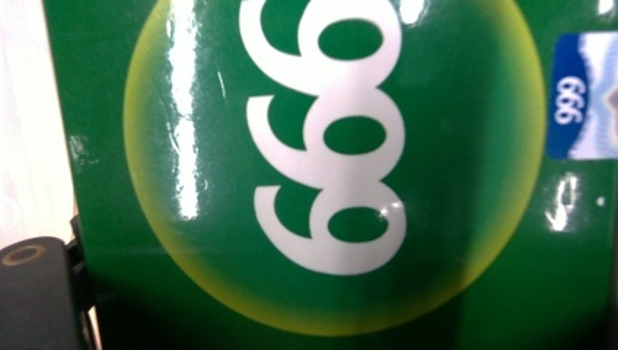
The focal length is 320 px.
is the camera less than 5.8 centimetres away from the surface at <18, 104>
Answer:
no
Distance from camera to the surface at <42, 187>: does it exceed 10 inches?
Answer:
no
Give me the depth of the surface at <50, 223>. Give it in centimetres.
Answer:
12.8
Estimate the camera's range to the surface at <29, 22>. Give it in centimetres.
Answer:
11.7
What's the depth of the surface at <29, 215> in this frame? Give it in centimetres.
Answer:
12.8
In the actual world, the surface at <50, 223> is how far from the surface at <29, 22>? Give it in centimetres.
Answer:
7.7
